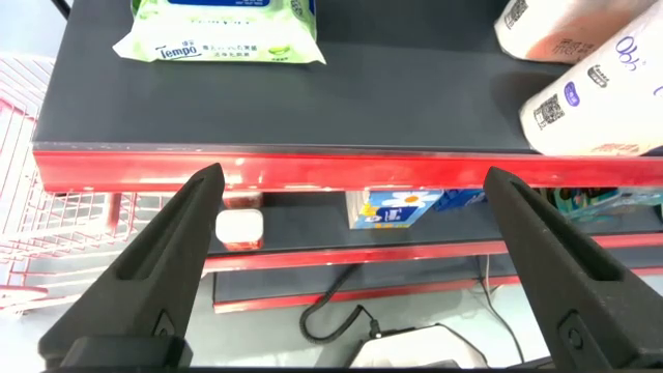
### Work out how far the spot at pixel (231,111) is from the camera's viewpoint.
Its depth is about 0.34 m.

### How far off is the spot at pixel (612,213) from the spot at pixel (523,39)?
roughly 0.63 m

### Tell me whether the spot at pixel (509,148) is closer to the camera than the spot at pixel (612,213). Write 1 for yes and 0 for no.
1

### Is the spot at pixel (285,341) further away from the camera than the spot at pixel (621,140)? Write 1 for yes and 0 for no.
1

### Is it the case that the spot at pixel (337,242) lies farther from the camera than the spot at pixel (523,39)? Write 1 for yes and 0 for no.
1

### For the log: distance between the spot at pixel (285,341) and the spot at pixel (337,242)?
Looks like 0.55 m.

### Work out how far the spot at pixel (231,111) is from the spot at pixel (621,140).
0.39 m

